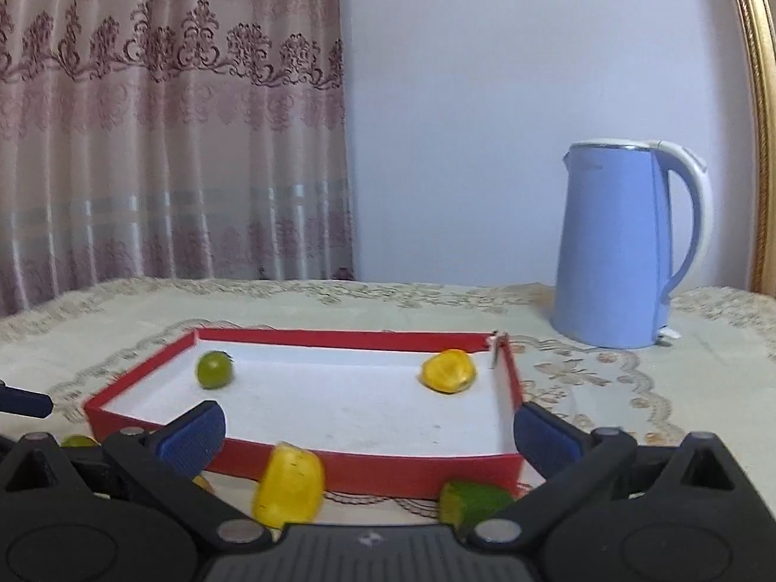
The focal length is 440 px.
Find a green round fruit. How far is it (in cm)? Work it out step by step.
Pixel: (213, 369)
Endpoints: (214, 350), (214, 388)
Span in the image = 388 - 350 = 38 px
Real span ≈ 3.4 cm
Depth = focal length * real span / span in the image = 440 * 3.4 / 38 = 39.4 cm
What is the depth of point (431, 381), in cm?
36.3
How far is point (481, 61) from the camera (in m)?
1.153
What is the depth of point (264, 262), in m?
1.338
